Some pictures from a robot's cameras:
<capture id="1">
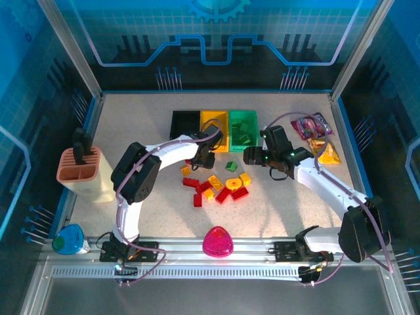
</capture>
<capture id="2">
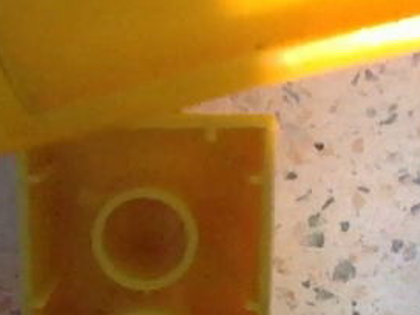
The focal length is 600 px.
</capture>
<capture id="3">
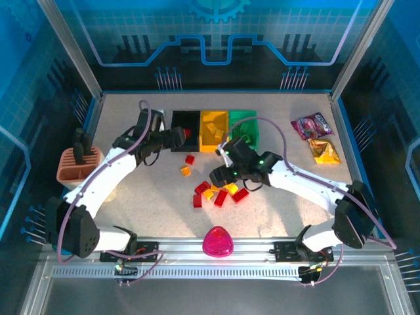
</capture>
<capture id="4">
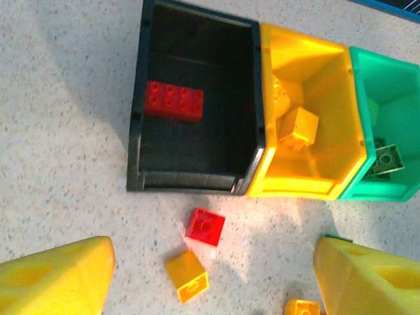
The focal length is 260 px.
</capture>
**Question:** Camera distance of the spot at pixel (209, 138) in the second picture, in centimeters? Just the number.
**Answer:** 7.6

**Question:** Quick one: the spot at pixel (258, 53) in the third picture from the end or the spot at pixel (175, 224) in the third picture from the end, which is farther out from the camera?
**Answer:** spot at pixel (175, 224) in the third picture from the end

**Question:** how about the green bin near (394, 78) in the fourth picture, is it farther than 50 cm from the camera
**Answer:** No.

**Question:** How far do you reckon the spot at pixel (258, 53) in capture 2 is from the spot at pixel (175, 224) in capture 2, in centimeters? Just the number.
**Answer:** 3.1

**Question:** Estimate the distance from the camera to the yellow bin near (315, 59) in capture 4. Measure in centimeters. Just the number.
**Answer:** 31.6

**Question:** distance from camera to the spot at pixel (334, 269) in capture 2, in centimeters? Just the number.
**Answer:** 10.0

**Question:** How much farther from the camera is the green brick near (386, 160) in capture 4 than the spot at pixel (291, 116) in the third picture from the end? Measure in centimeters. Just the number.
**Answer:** 22.8

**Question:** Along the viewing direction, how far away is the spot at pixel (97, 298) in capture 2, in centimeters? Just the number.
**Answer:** 8.4

